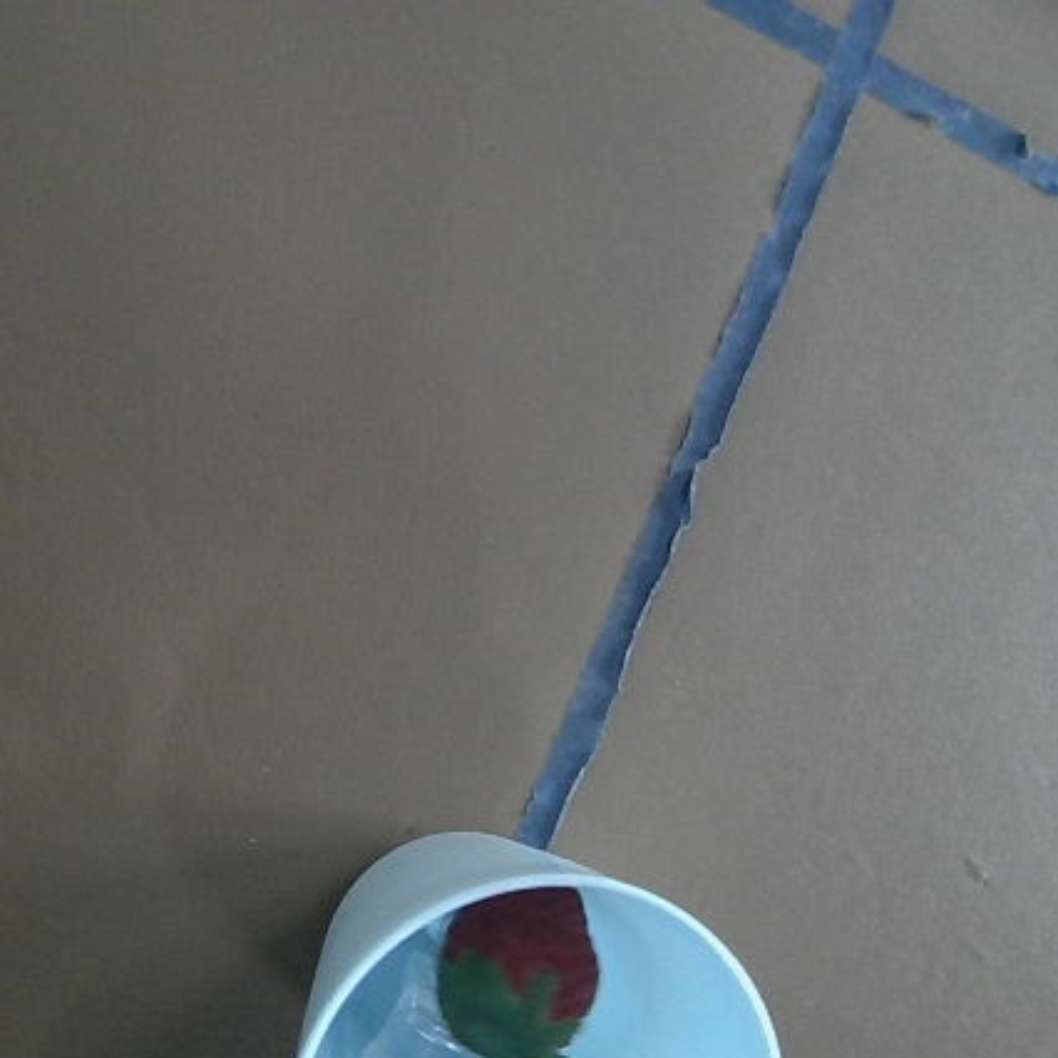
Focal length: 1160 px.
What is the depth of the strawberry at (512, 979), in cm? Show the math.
True span ≈ 3.2 cm
Opposite edges: (440, 979), (597, 979)
Span in pixels = 597 - 440 = 157 px
Depth = focal length · true span / span in pixels = 1160 · 3.2 / 157 = 23.6 cm
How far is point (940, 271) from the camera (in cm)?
27.6
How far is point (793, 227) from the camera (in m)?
0.268
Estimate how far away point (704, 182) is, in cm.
26.3
